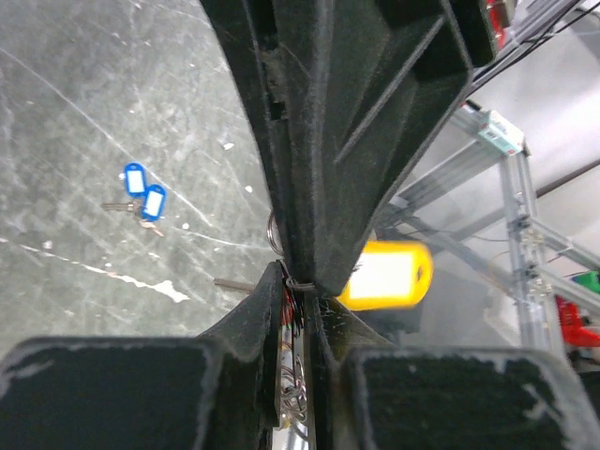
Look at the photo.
### Is the spot at pixel (133, 31) in excess of 32 centimetres from the lens? (Y/N)
Y

### Is the spot at pixel (321, 194) in excess of 20 centimetres from the lens? (Y/N)
N

### Is the spot at pixel (401, 90) in excess of 6 centimetres from the lens? (Y/N)
Y

### Is the spot at pixel (89, 126) in excess of 30 centimetres from the lens? (Y/N)
Y

